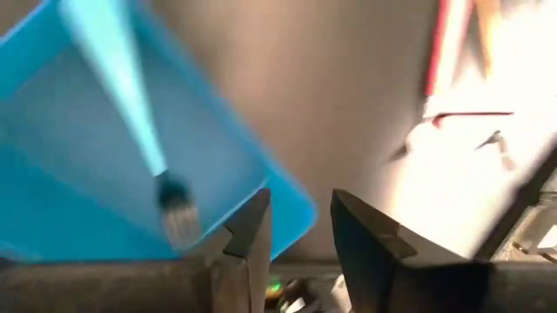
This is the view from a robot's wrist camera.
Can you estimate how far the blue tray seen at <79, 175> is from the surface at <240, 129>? 11.7 cm
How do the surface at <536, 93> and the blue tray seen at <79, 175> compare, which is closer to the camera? the blue tray seen at <79, 175>
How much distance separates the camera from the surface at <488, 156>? 36.3 cm
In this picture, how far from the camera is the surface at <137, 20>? 17.0 cm
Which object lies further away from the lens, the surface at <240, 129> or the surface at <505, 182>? the surface at <505, 182>
